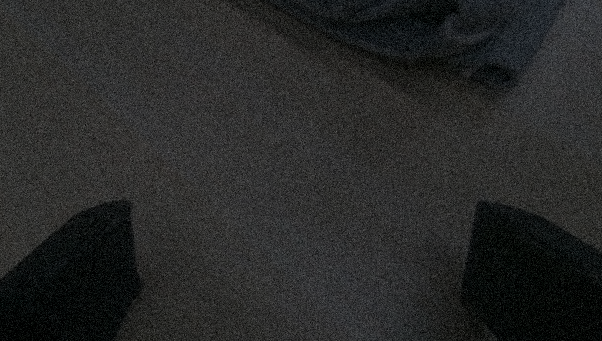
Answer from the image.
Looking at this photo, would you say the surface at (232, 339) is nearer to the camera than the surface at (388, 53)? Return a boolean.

True

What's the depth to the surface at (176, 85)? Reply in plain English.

The surface at (176, 85) is at a depth of 12.7 centimeters.

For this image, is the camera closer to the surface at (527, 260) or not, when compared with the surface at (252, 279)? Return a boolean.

True

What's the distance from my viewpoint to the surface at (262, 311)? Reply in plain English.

The distance between the lens and the surface at (262, 311) is 9.8 centimeters.

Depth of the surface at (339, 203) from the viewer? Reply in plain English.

From the viewpoint of this photo, the surface at (339, 203) is 11.2 centimeters away.

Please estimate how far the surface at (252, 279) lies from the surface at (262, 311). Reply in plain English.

The vector from the surface at (252, 279) to the surface at (262, 311) has a length of 0.8 centimeters.

